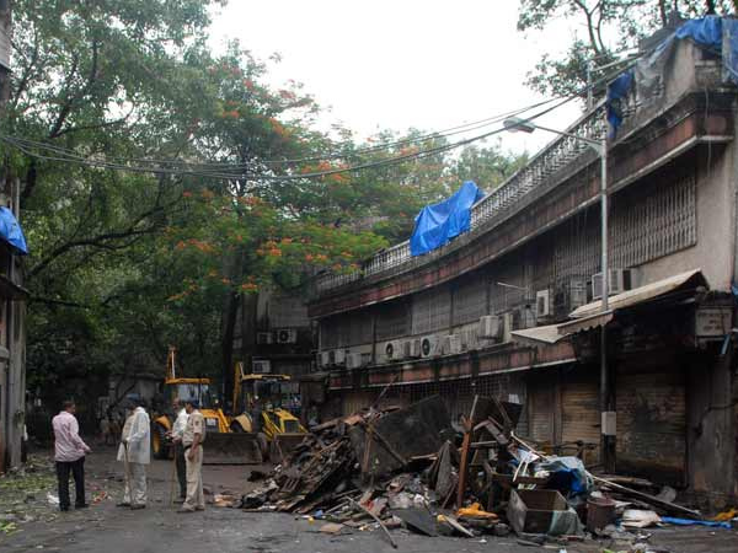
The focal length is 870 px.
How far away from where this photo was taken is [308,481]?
1615cm

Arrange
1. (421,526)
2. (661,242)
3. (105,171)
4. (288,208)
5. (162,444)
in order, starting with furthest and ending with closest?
(288,208) > (162,444) > (105,171) > (661,242) > (421,526)

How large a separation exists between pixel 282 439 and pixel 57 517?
12.5 meters

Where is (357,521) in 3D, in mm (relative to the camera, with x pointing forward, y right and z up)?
(13328, -179, -3770)

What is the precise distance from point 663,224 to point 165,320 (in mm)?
32136

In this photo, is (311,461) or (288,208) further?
(288,208)

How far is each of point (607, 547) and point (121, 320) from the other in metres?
30.1

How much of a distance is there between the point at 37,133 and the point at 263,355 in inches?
874

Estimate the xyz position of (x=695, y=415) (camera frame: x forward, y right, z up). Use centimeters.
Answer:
(1449, 545, -233)

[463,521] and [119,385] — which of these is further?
[119,385]

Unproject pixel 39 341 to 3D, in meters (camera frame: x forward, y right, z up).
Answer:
(40.77, -15.48, -3.04)

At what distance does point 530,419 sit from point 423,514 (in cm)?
972

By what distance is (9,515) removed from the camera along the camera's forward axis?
13.7 metres

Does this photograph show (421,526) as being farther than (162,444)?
No

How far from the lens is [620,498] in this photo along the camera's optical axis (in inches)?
550

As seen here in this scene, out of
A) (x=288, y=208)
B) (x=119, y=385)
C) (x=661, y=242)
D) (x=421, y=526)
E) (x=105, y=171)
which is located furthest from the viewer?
(x=119, y=385)

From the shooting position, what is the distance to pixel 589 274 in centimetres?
1859

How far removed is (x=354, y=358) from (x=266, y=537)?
886 inches

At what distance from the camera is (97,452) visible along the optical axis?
35438 millimetres

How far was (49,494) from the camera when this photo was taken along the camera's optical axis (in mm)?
16811

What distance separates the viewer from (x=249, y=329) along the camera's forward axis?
146 feet

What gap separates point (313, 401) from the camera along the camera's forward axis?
125 feet

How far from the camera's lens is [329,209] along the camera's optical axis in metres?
35.2
